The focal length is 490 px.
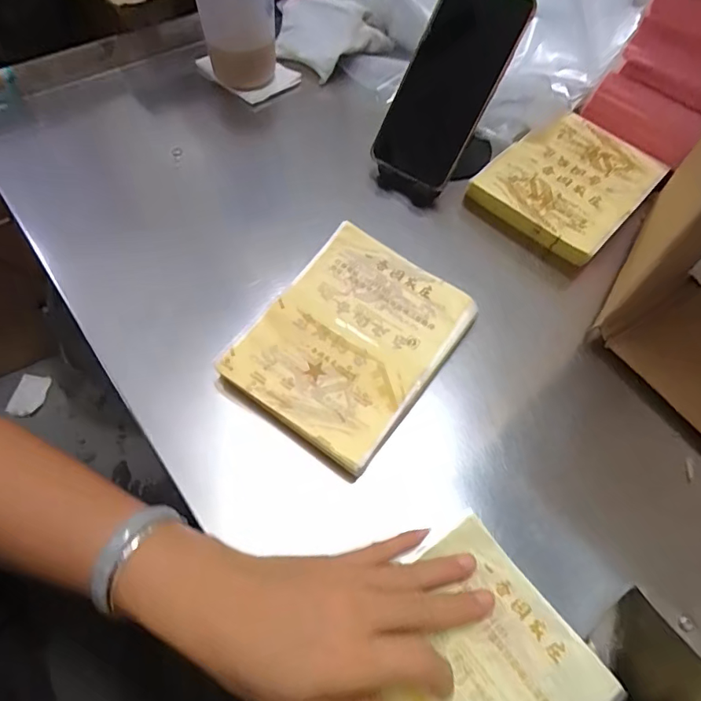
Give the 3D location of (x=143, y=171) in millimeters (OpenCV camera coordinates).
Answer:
(-286, -247, 680)

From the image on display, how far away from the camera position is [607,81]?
0.47 m

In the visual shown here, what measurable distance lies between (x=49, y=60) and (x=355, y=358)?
441 millimetres

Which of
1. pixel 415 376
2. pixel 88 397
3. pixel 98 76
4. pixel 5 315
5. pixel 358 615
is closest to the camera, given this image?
pixel 358 615

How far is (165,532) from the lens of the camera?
27.1cm

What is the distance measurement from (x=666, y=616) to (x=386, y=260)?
11.72 inches

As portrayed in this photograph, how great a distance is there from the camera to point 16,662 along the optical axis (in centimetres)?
31.1

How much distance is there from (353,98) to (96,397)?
0.94 metres

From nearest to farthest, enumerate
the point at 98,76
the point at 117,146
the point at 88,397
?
the point at 98,76 < the point at 117,146 < the point at 88,397

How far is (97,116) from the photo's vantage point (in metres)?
0.56

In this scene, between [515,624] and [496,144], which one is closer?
[515,624]

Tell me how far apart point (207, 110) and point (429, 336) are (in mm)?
402

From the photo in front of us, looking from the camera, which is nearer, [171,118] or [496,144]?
[496,144]

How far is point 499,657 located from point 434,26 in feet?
1.56

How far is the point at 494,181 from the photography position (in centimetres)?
43.9

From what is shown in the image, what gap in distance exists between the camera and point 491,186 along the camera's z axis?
437 millimetres

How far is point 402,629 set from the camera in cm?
25.3

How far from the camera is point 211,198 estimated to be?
2.389 ft

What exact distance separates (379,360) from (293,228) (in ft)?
1.62

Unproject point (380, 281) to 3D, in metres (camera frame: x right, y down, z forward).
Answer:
(0.024, -0.054, 0.387)

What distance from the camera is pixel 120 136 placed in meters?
0.60

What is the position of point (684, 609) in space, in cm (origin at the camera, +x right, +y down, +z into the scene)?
(20.4, 15.8, 30.0)

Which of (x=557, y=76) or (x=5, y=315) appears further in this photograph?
(x=5, y=315)
